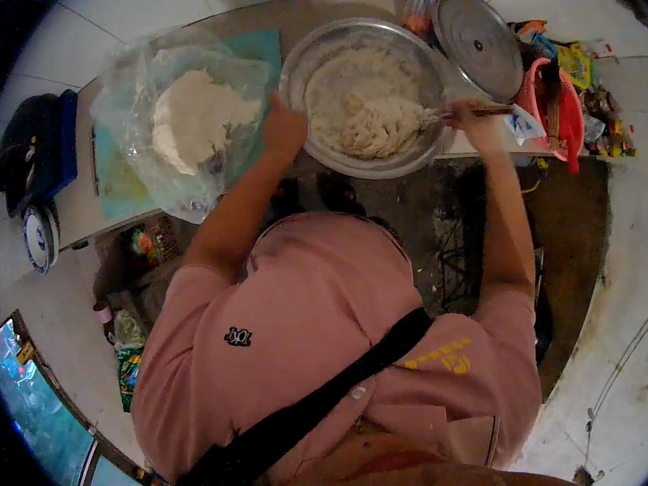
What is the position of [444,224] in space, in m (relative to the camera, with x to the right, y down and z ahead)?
(0.705, -0.108, 1.346)

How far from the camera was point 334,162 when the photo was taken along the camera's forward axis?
43.5 centimetres

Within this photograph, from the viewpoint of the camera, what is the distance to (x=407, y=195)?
1.327m

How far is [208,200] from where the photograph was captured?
0.480 m

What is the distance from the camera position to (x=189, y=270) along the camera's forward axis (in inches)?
11.22

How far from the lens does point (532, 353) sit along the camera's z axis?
186 millimetres

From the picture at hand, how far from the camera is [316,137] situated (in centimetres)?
48.6

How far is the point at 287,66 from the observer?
1.206 feet

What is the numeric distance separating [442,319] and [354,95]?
461mm

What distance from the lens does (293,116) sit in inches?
15.50

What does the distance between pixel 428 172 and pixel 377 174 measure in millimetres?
1020

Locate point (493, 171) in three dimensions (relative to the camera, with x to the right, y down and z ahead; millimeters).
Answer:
(237, -103, 283)

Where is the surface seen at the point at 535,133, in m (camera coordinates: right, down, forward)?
(0.558, -0.298, 0.438)

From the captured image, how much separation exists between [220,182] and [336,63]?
361 mm

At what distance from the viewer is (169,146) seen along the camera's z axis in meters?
0.441
